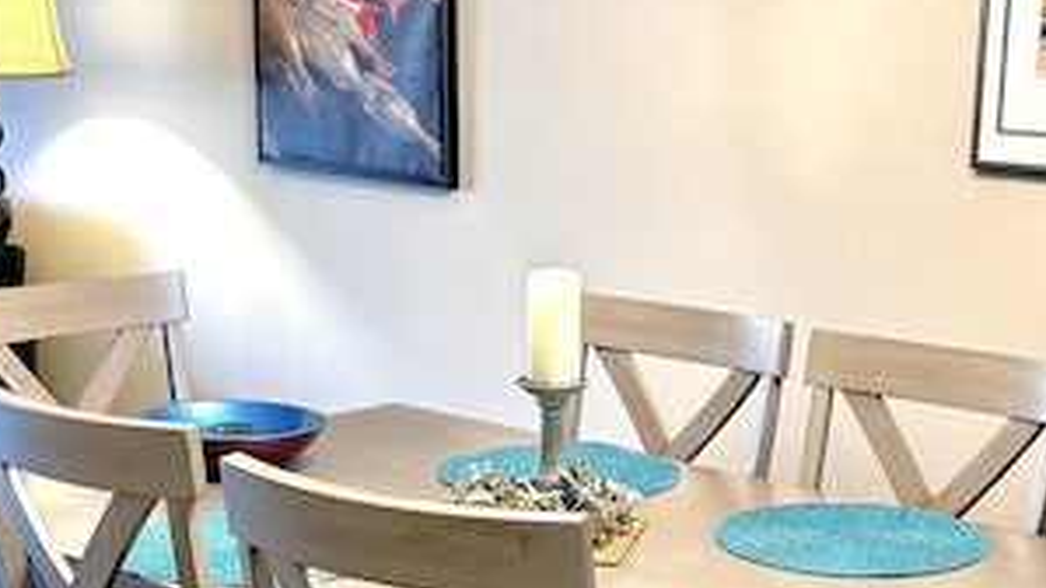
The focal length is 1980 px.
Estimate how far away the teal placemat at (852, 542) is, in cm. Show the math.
Edge pixels: (715, 536), (991, 545)
Real size: about 36.3 cm
Size in the image = sqrt((991 - 715)^2 + (545 - 536)^2) = 276 px
Distance = focal length * real size / size in the image = 1980 * 36.3 / 276 = 260.4 cm
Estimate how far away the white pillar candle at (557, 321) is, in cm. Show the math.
Edge pixels: (553, 266), (553, 392)
Real size: about 14.7 cm
Size in the image = 392 - 266 = 126 px
Distance = focal length * real size / size in the image = 1980 * 14.7 / 126 = 231.0 cm
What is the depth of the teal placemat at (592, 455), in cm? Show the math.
Edge pixels: (444, 461), (681, 472)
Real size: about 34.8 cm
Size in the image = sqrt((681 - 444)^2 + (472 - 461)^2) = 237 px
Distance = focal length * real size / size in the image = 1980 * 34.8 / 237 = 290.7 cm
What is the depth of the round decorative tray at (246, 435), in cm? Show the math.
Edge pixels: (152, 419), (319, 412)
Real size: about 23.9 cm
Size in the image = sqrt((319 - 152)^2 + (419 - 412)^2) = 167 px
Distance = focal length * real size / size in the image = 1980 * 23.9 / 167 = 283.4 cm
